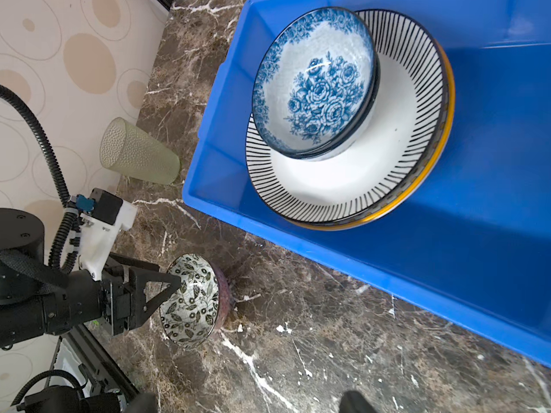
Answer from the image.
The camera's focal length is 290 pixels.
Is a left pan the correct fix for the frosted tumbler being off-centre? Yes.
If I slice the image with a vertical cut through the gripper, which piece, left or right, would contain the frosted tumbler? Left.
